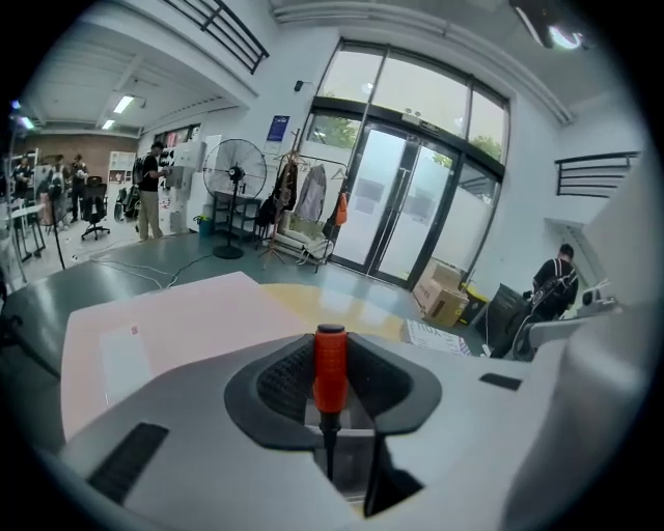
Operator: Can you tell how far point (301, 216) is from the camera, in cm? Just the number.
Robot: 203.6
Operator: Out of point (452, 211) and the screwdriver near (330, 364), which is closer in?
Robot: screwdriver near (330, 364)
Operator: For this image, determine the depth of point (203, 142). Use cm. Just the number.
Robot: 179.5
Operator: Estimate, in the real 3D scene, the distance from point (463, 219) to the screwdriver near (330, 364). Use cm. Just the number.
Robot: 305.4
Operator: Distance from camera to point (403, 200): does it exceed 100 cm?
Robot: Yes
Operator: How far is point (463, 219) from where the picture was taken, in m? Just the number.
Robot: 2.072
